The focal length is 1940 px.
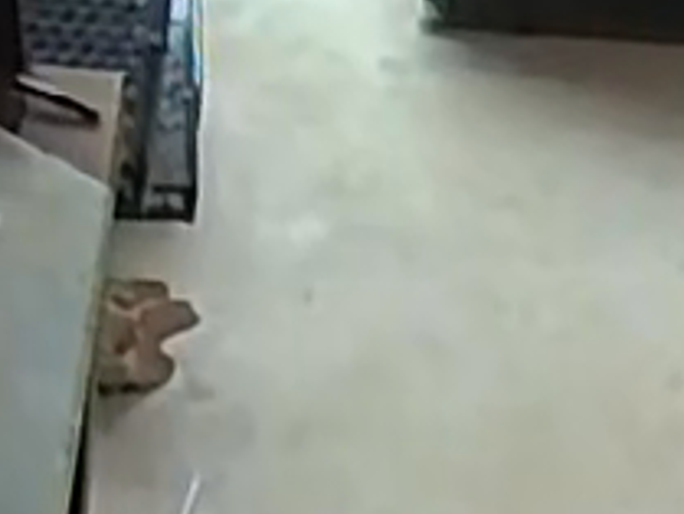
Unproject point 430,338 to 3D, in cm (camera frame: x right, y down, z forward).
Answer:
(6.2, 5.8, 139.0)

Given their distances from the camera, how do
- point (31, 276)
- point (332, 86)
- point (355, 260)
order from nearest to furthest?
1. point (31, 276)
2. point (355, 260)
3. point (332, 86)

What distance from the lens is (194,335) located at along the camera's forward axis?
136.1 centimetres

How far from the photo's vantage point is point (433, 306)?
1.407m

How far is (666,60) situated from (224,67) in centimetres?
36.6

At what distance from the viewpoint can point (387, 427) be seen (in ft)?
4.349

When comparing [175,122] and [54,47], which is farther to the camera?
[175,122]

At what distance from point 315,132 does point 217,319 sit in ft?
0.789

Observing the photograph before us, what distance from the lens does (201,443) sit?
128.3 centimetres

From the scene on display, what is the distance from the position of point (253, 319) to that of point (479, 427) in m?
0.175

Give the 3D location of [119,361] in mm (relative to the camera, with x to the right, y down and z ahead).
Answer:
(-152, 72, 1322)

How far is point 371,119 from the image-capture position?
5.136 ft

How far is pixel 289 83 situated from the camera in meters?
1.608

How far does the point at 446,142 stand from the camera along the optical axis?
1544 mm

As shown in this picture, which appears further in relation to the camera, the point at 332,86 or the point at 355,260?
the point at 332,86

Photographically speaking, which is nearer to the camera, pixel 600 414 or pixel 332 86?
pixel 600 414

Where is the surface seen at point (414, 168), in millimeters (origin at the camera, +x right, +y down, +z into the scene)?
(55, -68, 1512)

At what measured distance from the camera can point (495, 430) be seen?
4.375ft

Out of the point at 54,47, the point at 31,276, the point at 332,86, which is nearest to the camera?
the point at 31,276

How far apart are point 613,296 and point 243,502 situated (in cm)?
33.9

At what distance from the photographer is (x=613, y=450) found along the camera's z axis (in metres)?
1.324

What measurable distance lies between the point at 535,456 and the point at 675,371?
12.3 cm

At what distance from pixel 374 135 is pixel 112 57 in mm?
605
